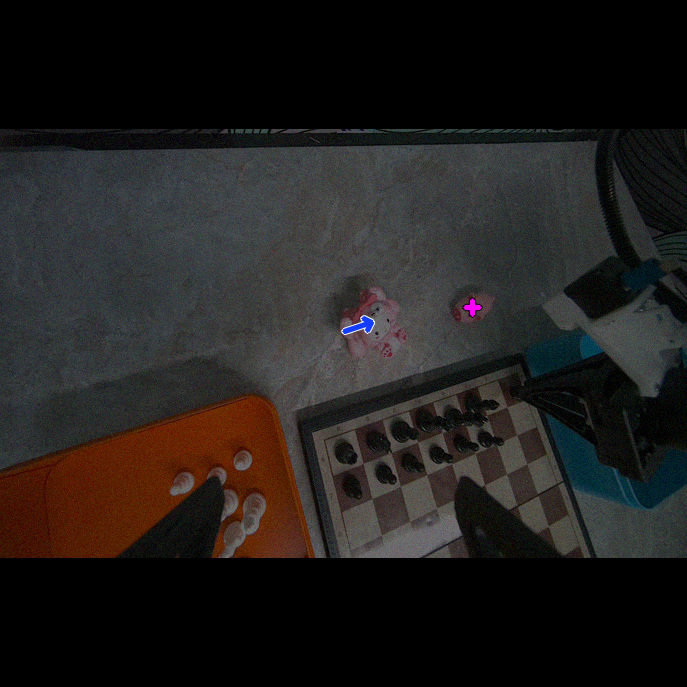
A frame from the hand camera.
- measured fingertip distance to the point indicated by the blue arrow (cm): 17
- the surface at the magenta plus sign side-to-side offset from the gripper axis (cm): right by 16
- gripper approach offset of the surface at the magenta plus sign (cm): 22
